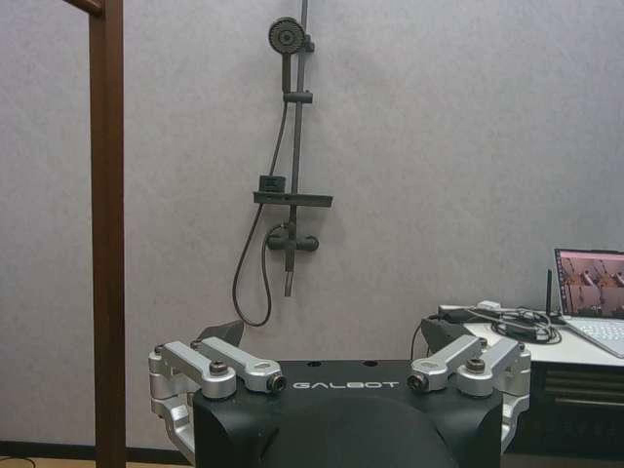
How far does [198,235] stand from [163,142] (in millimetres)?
372

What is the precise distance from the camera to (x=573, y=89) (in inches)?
55.39

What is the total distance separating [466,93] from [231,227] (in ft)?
3.31

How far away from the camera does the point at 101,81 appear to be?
0.64 metres

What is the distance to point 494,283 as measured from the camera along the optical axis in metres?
1.49

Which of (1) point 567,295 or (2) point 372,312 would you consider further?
(2) point 372,312

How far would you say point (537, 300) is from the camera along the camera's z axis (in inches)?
58.66

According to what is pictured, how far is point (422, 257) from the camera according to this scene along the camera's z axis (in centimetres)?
147.7

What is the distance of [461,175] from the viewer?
1.44 m

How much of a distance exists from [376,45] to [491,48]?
0.42m

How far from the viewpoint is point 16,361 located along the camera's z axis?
5.046 feet

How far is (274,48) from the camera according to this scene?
1.24 m

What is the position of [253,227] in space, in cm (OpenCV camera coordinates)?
(-22.8, -4.6, 145.9)

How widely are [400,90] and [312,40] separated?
1.214 feet

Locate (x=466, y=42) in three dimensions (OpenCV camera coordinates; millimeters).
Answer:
(556, -722, 1395)

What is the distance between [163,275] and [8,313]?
0.65 metres

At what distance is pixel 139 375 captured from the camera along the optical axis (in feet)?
5.04

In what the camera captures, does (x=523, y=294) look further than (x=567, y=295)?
Yes

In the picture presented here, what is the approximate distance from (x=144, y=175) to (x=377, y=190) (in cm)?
88.6

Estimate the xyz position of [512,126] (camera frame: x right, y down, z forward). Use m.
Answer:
(0.737, -0.423, 1.423)
